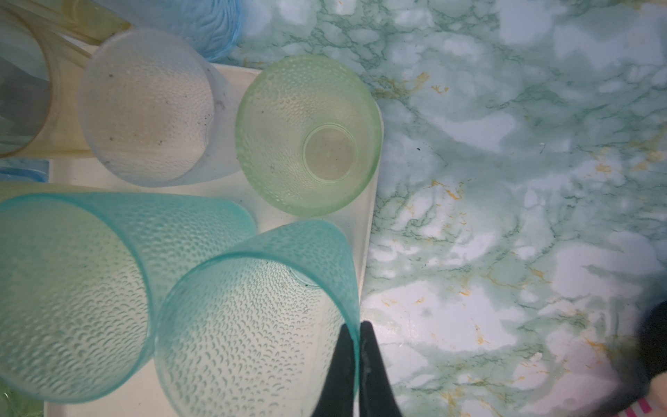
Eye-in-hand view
Comparing the surface at (550, 381) and the surface at (92, 86), the smaller distance from the camera belongs to the surface at (92, 86).
The camera sees the surface at (536, 271) at a depth of 19.8 cm.
Seen from the camera, the surface at (458, 262) lies at a depth of 20.0 cm.
